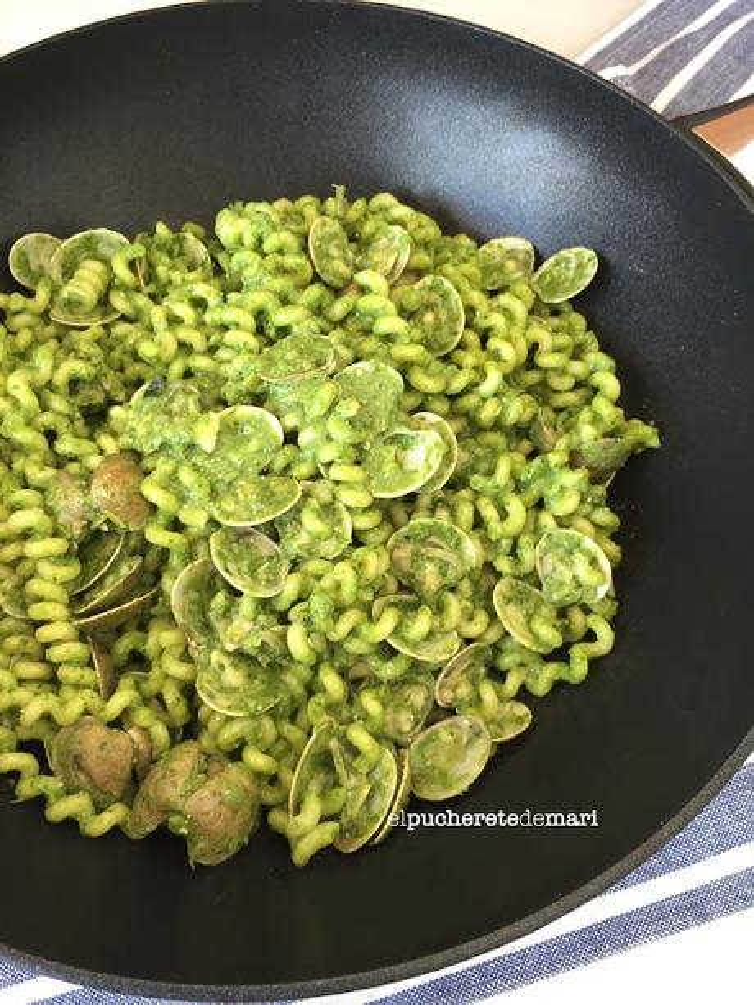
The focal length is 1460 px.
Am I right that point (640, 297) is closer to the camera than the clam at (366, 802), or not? No
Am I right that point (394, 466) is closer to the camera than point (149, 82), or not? Yes
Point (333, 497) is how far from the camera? 17.8 in
